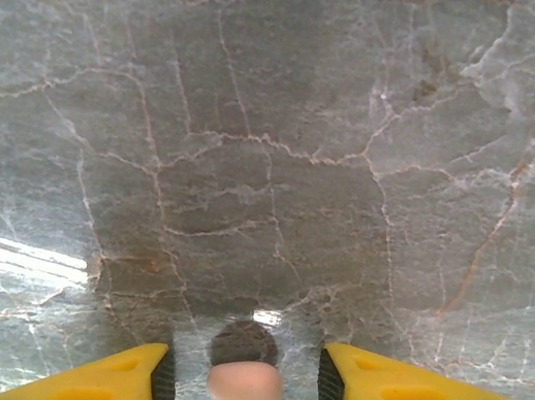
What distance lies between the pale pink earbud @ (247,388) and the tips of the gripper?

Estimated at 6 millimeters.

